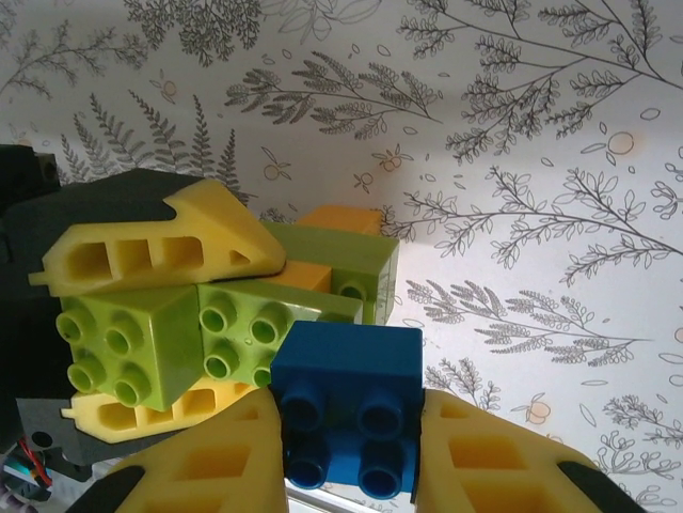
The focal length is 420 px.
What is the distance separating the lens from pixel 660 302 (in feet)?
0.592

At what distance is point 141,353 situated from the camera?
110mm

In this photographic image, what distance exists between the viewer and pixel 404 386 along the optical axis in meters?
0.082

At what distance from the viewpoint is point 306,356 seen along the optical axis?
0.088 m

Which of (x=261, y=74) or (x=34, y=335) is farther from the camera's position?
(x=261, y=74)

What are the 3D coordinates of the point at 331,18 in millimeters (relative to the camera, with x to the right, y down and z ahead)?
(-6, -108, 189)

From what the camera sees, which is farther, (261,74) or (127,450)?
(261,74)

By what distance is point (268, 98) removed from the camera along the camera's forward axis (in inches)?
8.25

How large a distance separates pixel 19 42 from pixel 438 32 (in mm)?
248

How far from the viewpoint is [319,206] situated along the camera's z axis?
21.7 cm

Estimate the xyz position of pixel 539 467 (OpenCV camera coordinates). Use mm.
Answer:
(29, 31, 61)

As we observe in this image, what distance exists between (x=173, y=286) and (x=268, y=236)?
0.033 metres

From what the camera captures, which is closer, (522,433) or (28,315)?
(522,433)

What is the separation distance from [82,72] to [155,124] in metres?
0.056

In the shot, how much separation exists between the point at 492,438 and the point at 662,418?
181 mm

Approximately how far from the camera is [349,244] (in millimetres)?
156

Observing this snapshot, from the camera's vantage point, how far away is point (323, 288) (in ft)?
0.429
